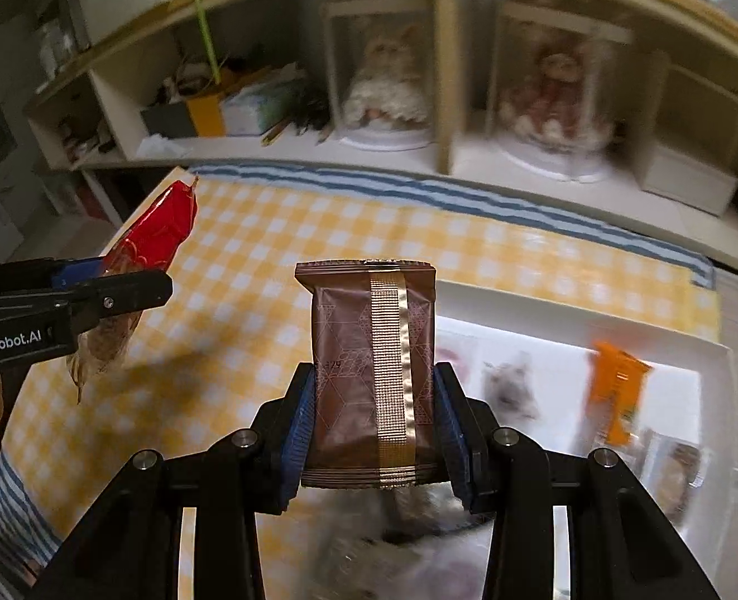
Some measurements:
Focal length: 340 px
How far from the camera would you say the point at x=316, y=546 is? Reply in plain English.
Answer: Along the camera's viewing axis, the point at x=316, y=546 is 0.201 metres out.
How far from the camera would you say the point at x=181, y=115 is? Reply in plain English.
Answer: Along the camera's viewing axis, the point at x=181, y=115 is 0.536 metres out.
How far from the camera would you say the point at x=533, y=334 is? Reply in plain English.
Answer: Along the camera's viewing axis, the point at x=533, y=334 is 0.265 metres out.
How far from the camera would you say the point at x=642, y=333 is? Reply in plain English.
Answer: Along the camera's viewing axis, the point at x=642, y=333 is 0.216 metres out.
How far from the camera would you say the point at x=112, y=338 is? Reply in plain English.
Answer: Along the camera's viewing axis, the point at x=112, y=338 is 0.123 metres out.
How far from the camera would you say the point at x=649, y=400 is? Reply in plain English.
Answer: Along the camera's viewing axis, the point at x=649, y=400 is 0.215 metres out.
